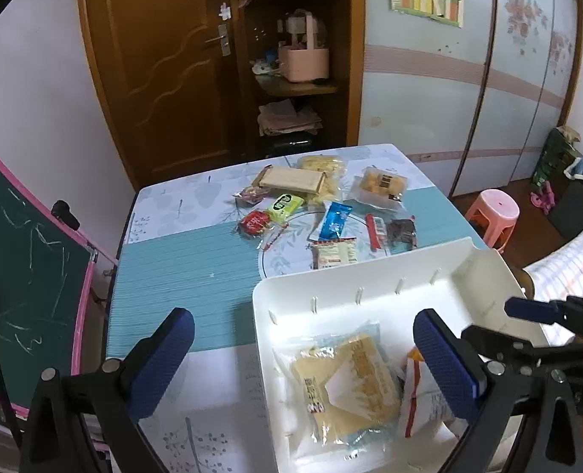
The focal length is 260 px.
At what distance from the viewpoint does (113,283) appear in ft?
3.530

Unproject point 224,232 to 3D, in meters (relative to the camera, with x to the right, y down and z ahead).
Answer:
(-0.116, -0.007, 0.445)

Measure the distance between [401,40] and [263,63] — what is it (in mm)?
723

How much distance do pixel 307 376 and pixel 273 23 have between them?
152.4 centimetres

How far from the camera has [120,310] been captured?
342 mm

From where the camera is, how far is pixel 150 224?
473mm

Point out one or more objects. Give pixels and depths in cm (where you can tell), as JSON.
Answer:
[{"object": "blue packet", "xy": [333, 221], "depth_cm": 41.3}, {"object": "green chalkboard", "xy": [13, 254]}, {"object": "red round sweet", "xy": [253, 222], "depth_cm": 41.6}, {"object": "clear-wrapped yellow cake", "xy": [345, 381]}, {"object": "white plastic bin", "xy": [345, 292], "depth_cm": 31.3}, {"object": "cracker pack", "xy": [291, 180], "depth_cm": 46.3}]

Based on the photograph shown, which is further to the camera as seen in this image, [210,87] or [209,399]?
[210,87]

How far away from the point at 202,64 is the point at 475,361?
1579 millimetres

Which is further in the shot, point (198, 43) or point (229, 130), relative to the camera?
point (229, 130)

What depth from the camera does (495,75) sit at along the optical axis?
86.0cm

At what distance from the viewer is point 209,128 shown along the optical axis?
1.464 meters

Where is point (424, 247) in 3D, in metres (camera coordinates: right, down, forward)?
(0.221, 0.018, 0.397)

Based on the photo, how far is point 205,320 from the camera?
0.333 metres

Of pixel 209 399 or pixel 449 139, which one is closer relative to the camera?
pixel 209 399

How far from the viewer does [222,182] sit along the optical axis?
0.547 metres

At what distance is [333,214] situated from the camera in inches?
16.53

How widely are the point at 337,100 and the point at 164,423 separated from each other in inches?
44.53
